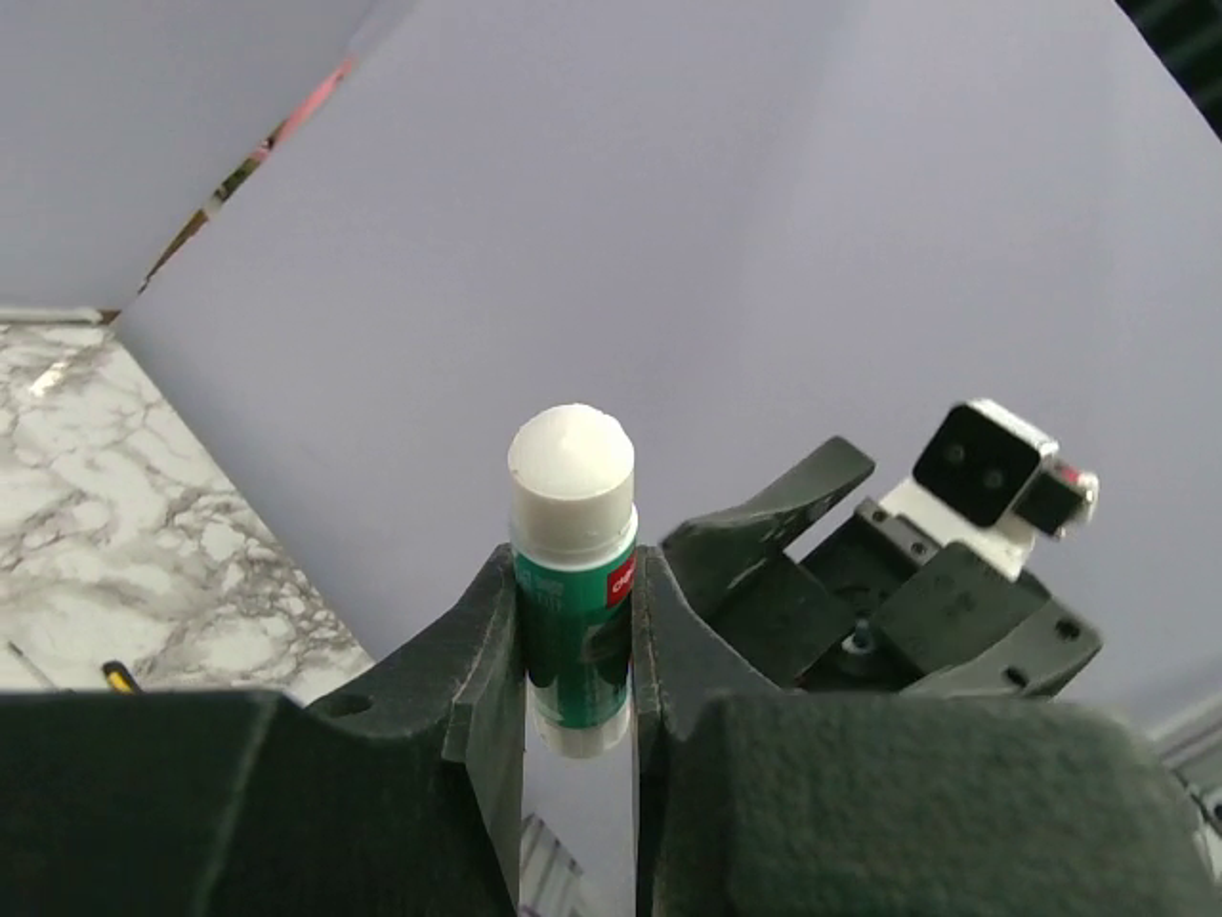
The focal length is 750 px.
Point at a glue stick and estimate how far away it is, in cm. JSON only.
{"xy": [569, 457], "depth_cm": 10.2}
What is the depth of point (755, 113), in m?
0.696
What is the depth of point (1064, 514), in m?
0.290
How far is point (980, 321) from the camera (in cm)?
69.2
